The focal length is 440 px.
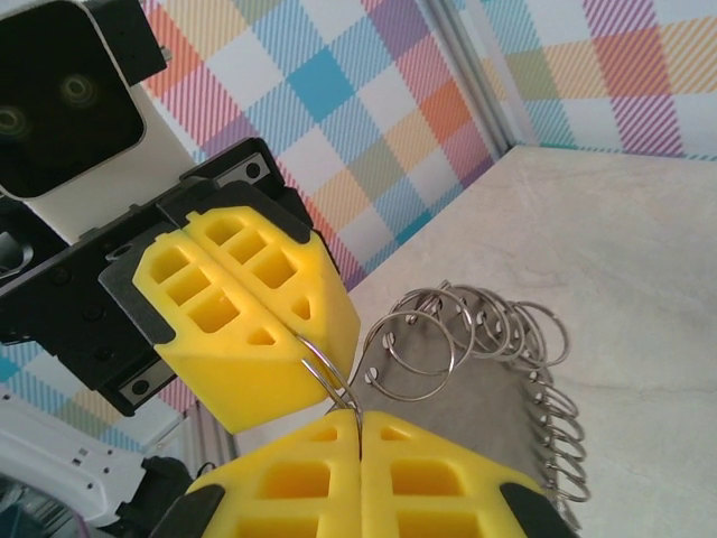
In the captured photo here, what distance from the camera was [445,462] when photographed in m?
0.07

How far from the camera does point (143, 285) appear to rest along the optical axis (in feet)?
0.38

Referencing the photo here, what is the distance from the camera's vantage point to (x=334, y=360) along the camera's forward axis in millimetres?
102

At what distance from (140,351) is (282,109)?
62.7 cm

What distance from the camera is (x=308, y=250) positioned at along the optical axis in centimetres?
11.7

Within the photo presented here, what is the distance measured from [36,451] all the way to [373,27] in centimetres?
73.3

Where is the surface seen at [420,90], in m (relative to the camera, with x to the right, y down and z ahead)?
(0.122, -0.325, 0.791)

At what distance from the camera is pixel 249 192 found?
13.7 centimetres

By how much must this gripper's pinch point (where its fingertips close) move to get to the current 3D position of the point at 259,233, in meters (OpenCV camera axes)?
(-0.028, -0.045, 0.032)

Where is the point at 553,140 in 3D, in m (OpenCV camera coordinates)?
(0.353, -0.228, 0.769)

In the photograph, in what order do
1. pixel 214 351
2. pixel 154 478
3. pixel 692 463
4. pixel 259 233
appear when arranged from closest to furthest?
pixel 214 351 → pixel 259 233 → pixel 692 463 → pixel 154 478

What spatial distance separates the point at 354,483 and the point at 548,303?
19.94 inches

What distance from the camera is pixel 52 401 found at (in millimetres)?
709

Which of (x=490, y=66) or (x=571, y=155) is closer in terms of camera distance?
(x=571, y=155)

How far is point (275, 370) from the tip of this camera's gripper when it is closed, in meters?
0.02

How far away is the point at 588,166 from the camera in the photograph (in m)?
0.66

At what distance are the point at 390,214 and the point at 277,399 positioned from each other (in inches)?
29.89

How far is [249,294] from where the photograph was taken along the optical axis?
0.11 meters

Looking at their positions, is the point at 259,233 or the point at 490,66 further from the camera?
the point at 490,66

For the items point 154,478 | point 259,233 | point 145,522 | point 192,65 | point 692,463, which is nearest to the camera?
point 259,233

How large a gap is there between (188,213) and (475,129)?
826 millimetres

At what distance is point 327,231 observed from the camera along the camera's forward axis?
2.638ft

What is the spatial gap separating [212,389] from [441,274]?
23.33 inches

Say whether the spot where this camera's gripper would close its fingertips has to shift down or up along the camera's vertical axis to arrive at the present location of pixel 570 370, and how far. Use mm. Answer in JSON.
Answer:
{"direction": "down", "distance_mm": 65}

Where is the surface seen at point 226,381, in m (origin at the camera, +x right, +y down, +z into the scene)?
(-0.030, 0.026, 0.103)

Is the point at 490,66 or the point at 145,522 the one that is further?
the point at 490,66

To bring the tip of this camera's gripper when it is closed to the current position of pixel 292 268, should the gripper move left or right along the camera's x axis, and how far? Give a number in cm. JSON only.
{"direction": "left", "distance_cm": 1.8}
